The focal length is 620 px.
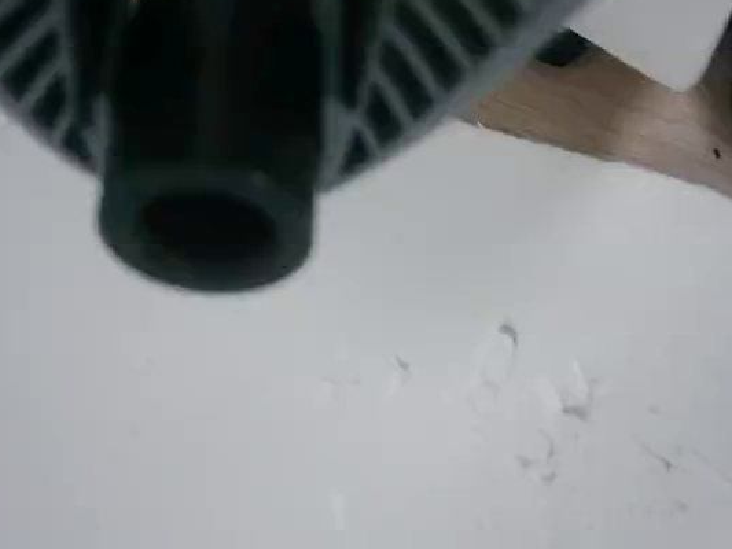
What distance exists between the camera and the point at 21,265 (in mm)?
235

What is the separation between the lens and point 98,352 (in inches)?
9.54

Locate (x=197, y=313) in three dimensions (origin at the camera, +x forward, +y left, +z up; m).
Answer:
(0.242, 0.066, -0.015)

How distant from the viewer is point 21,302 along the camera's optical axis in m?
0.24

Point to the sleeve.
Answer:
(210, 234)

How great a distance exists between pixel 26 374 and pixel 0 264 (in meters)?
0.04

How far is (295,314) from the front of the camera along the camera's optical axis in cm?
24.5

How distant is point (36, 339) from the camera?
240 mm

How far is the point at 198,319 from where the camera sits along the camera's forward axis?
243 mm

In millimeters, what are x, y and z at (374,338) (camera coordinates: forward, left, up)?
(248, -3, -26)

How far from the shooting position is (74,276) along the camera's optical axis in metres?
0.24

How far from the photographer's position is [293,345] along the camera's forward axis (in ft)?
0.81

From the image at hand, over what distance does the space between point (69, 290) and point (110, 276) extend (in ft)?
0.05
